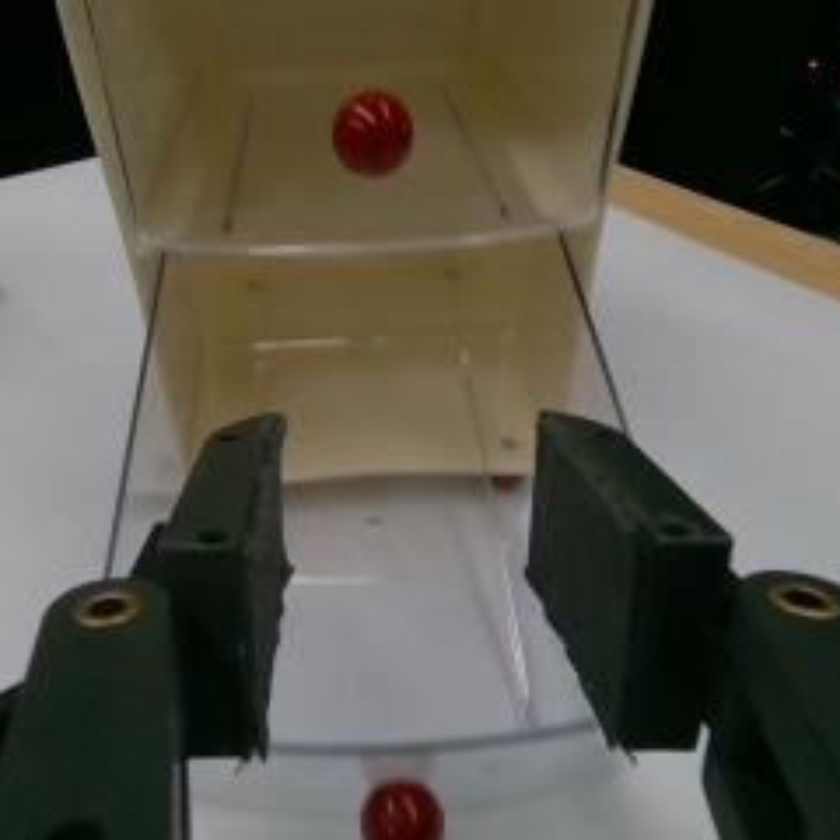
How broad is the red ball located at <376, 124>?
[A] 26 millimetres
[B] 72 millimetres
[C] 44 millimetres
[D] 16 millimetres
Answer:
[D] 16 millimetres
